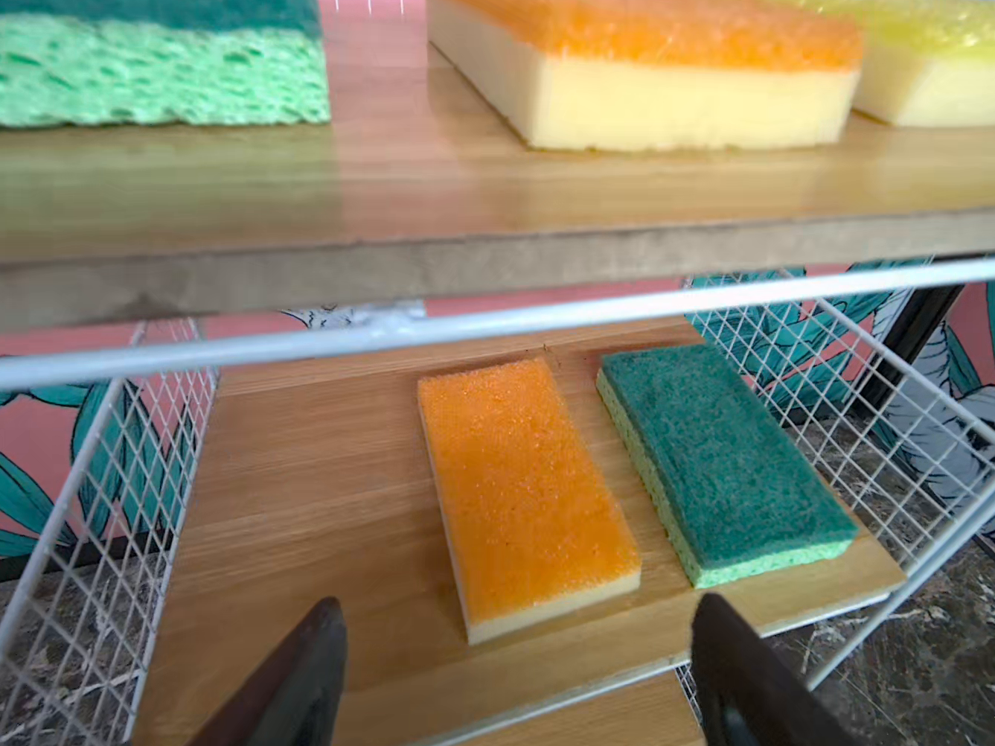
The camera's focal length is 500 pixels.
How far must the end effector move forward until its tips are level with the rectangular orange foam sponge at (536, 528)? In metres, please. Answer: 0.083 metres
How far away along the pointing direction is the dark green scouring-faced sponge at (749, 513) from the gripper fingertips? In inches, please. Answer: 3.5 inches
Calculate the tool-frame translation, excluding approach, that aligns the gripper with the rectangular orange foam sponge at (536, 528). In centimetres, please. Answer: Right by 1.1 centimetres, down by 6.4 centimetres
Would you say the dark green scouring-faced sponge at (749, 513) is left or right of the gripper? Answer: Right
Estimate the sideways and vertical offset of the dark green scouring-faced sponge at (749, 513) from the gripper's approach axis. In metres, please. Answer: Right by 0.098 metres, down by 0.065 metres
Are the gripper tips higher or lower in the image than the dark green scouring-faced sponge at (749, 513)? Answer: Lower
